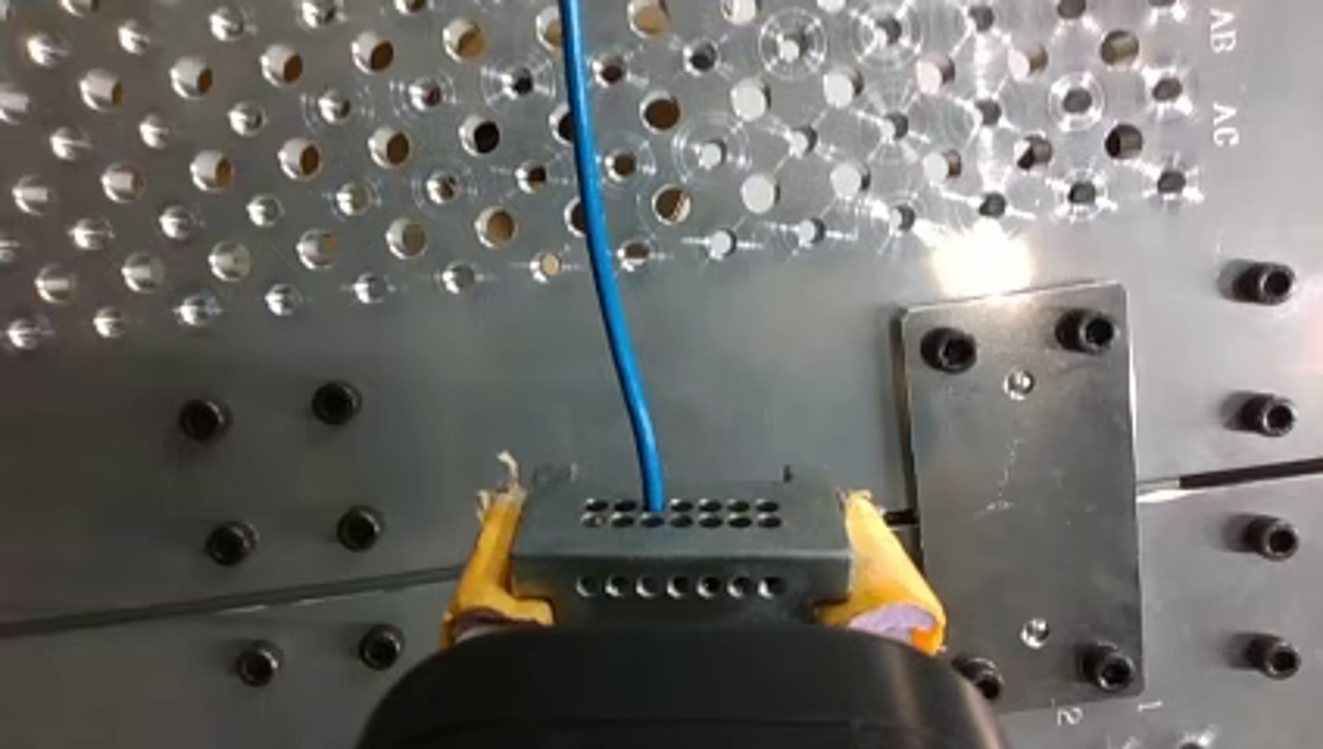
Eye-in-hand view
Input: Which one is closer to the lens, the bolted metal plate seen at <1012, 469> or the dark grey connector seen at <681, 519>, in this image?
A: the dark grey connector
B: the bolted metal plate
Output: A: the dark grey connector
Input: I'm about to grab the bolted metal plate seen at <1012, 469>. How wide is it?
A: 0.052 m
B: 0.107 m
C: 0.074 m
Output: A: 0.052 m
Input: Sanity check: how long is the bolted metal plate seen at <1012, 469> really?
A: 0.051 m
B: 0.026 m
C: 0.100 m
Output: C: 0.100 m
